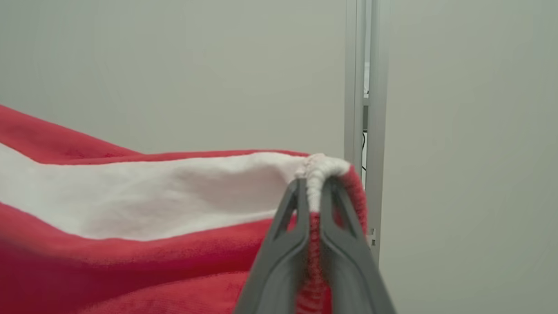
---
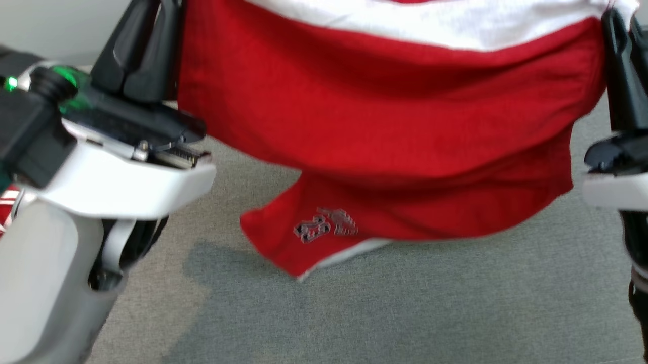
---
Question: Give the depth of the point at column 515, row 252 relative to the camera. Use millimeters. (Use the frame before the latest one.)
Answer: 569mm

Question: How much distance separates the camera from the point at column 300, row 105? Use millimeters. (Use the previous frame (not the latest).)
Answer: 672mm

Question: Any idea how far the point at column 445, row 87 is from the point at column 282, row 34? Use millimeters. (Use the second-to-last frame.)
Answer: 324mm

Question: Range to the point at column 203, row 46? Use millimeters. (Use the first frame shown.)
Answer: 722mm

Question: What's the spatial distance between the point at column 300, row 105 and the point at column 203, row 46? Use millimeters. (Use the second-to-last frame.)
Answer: 240mm

